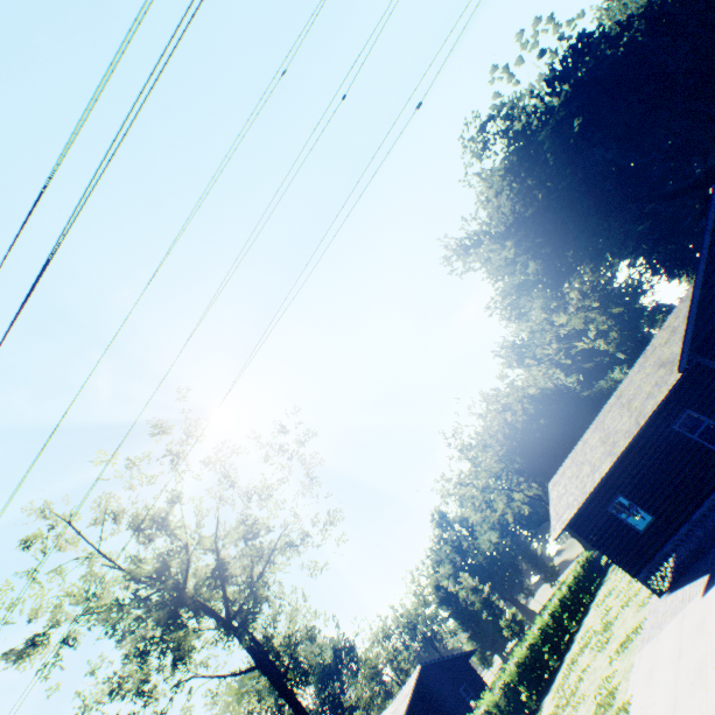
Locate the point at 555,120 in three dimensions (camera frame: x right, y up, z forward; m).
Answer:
(17.81, 21.23, 33.94)

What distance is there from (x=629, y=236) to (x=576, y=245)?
586 cm

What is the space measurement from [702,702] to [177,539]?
68.1 feet

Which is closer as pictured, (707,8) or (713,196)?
(713,196)

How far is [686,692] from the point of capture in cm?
965

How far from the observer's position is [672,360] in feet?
57.3

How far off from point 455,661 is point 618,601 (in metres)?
16.5

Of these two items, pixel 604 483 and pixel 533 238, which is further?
pixel 533 238

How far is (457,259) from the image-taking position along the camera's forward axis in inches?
1822

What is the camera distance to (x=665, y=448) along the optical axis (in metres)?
17.2

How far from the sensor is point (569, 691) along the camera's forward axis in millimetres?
19283

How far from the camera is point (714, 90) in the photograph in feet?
91.2

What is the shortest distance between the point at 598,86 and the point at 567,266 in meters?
14.7

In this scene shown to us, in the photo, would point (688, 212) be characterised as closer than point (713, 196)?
No

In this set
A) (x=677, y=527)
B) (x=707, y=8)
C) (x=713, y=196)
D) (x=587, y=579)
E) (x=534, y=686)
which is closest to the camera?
(x=713, y=196)

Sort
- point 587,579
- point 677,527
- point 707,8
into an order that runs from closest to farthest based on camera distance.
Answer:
point 677,527, point 707,8, point 587,579

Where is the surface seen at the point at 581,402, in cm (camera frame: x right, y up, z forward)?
(2539, -518, 4240)

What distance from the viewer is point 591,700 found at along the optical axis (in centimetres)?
1532

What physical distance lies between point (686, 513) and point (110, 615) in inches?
1093

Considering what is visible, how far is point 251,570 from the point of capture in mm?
21340

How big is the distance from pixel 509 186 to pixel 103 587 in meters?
45.6

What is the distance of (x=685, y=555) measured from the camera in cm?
1831

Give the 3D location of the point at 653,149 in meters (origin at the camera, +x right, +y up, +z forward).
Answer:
(30.53, 21.36, 38.98)
